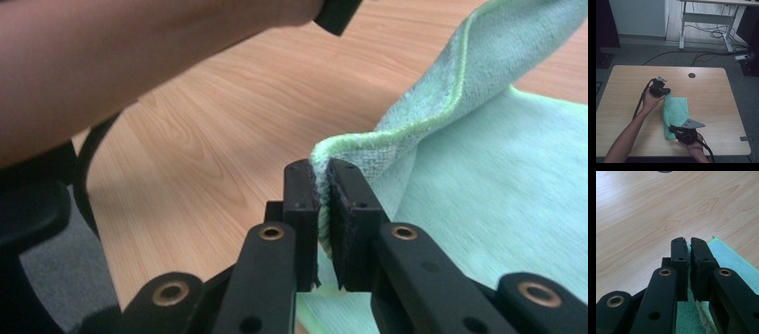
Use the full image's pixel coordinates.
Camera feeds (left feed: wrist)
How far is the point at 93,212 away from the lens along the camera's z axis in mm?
255

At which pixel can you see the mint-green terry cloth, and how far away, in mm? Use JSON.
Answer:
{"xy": [485, 209], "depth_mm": 178}

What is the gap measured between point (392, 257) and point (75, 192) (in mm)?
322

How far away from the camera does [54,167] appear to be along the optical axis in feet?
1.104

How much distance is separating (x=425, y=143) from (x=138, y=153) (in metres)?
0.270

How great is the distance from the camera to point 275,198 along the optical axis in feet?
0.726

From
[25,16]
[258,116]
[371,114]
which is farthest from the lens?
[258,116]

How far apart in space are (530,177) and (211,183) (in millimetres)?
225

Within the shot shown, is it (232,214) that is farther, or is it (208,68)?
(208,68)

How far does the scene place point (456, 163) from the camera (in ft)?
0.681

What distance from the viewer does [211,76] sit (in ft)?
1.334

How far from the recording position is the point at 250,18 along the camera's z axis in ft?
0.590

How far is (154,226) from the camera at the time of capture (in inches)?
8.90

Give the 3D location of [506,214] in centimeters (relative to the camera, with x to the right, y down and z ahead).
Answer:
(12.4, 2.7, 17.3)

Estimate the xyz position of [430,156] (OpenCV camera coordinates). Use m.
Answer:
(0.099, -0.008, 0.215)

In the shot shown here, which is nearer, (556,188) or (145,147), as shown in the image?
(556,188)

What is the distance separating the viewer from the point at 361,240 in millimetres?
76

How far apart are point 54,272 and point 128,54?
1.235m
